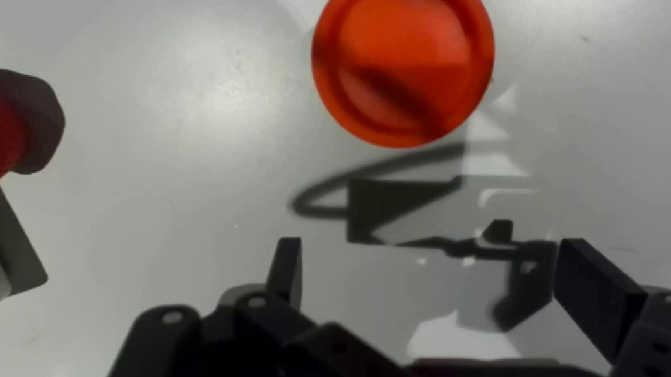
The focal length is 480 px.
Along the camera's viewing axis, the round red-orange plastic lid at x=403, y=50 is 13.5 centimeters out.
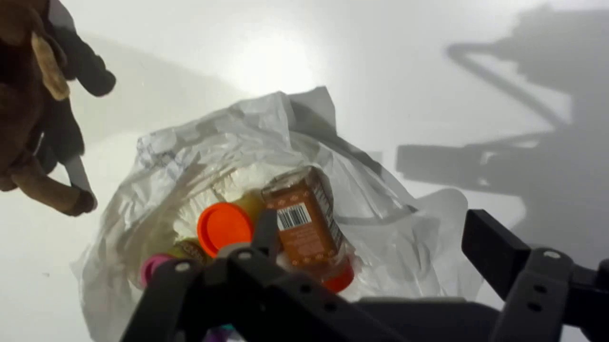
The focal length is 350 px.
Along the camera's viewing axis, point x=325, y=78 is 29.0 centimeters out.
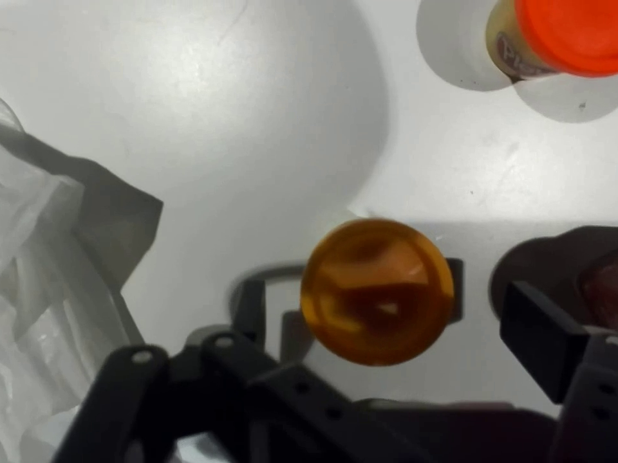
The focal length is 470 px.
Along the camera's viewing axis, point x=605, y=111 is 19.7 centimeters out.
